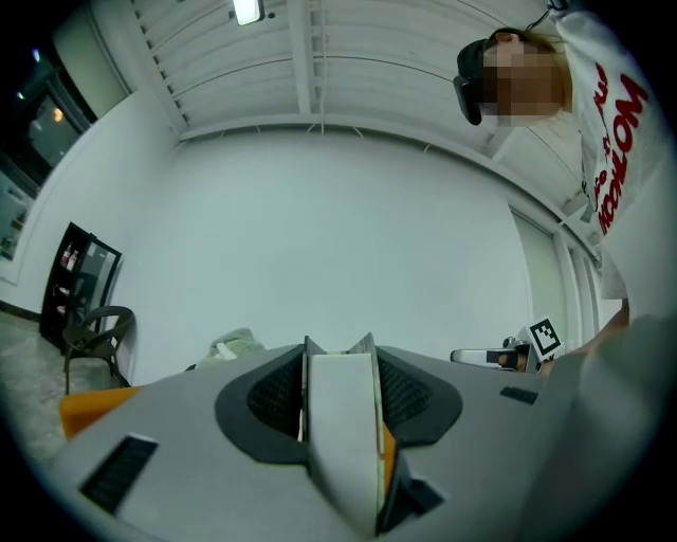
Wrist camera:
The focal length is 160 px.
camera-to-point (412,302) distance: 788 mm
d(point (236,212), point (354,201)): 806 mm
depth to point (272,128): 1360 mm
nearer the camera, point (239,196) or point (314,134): point (239,196)
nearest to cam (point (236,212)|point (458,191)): point (236,212)
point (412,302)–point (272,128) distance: 2094 mm
